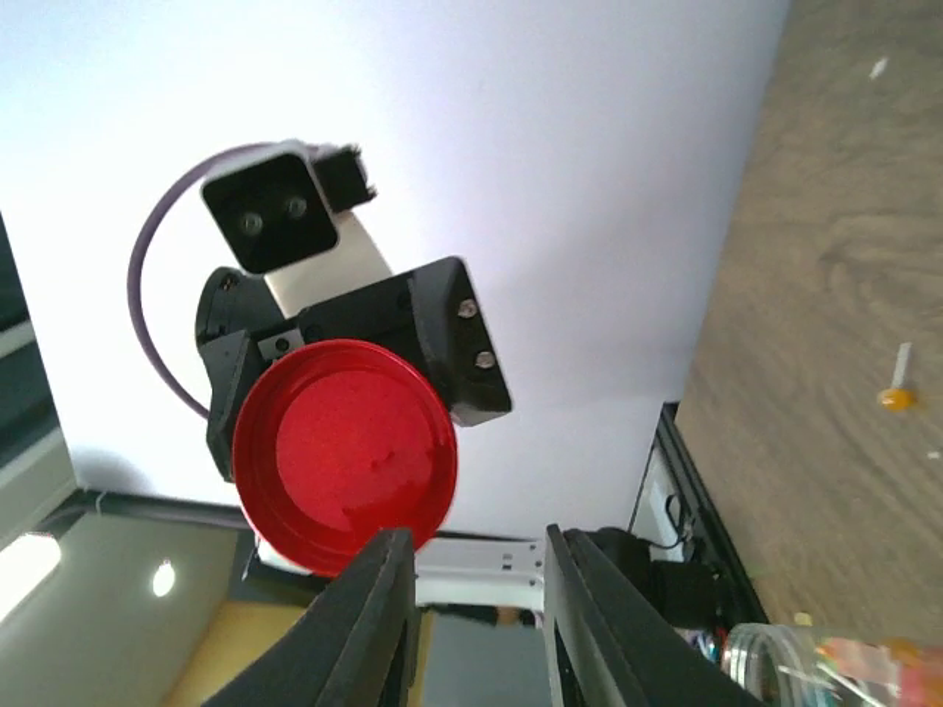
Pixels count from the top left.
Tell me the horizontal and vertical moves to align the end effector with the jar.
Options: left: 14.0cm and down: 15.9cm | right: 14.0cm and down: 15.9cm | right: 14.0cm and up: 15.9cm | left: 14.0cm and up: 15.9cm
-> right: 14.0cm and down: 15.9cm
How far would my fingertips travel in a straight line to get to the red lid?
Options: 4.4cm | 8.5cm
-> 8.5cm
